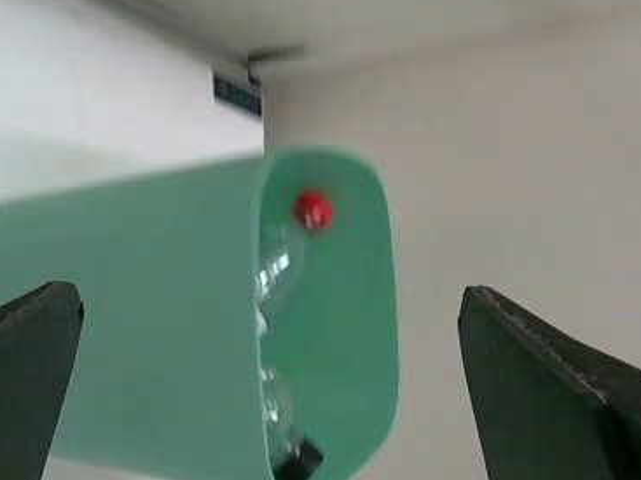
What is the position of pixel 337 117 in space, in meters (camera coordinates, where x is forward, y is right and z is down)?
(0.884, 0.022, -0.158)

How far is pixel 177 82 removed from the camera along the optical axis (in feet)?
2.360

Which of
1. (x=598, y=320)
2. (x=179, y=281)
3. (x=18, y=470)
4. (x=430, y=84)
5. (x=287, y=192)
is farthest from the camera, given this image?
(x=430, y=84)

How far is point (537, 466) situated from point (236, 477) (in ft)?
0.917

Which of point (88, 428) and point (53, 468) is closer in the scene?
point (88, 428)

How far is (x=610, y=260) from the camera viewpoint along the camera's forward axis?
2.425 ft

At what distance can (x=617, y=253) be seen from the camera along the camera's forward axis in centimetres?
73.6

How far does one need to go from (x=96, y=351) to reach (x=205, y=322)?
8.3cm

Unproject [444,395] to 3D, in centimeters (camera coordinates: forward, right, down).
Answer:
(81.5, 14.5, 18.2)

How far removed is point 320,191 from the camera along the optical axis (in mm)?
522

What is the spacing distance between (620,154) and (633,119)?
0.039 meters

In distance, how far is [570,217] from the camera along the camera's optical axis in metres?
0.758

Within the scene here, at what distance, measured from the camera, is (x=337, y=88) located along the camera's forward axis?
34.82 inches

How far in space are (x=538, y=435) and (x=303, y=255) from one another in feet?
1.426

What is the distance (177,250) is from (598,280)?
1.736 feet

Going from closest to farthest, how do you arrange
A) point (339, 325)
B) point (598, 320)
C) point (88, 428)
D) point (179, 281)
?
point (179, 281)
point (88, 428)
point (339, 325)
point (598, 320)

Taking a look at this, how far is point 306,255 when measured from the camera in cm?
54.8

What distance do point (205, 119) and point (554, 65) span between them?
394 mm

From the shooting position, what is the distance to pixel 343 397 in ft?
1.720

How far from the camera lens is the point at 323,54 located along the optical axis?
855mm

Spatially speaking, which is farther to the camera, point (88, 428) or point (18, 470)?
point (88, 428)

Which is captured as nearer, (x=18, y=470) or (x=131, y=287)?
(x=18, y=470)

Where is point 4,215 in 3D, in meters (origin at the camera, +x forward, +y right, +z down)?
(0.467, -0.220, -0.017)
